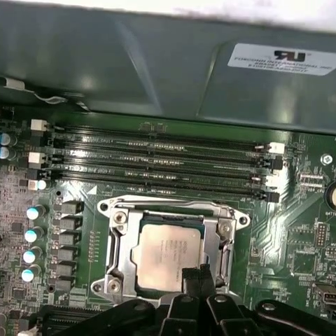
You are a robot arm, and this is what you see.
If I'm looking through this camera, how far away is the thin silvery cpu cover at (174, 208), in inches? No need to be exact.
It's 7in away.
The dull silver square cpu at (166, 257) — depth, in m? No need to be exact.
Maybe 0.18m.
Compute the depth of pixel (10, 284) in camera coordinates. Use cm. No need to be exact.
Looks like 19cm.
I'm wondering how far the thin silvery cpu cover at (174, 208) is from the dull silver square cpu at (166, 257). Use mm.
Somewhere around 32mm.
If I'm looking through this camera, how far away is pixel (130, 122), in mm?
Its depth is about 187mm.
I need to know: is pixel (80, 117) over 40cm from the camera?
no
